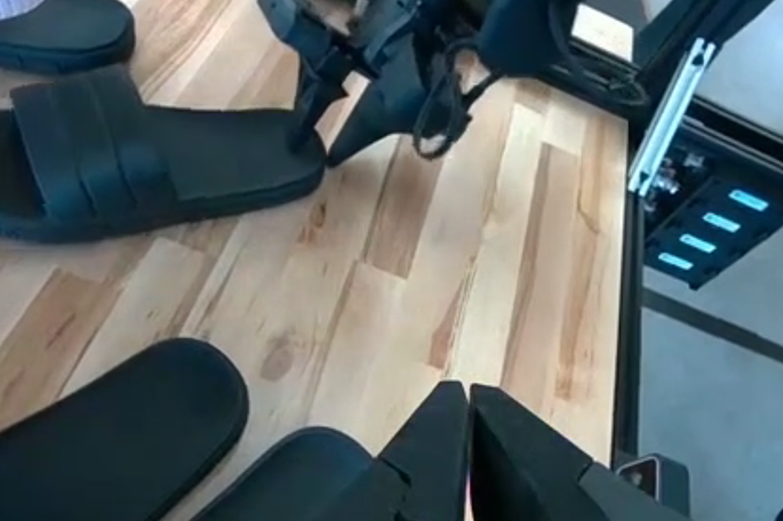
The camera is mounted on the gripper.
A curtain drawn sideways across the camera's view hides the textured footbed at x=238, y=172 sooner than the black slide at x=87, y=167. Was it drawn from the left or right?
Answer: right
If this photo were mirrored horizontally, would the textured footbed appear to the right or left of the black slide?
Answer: left
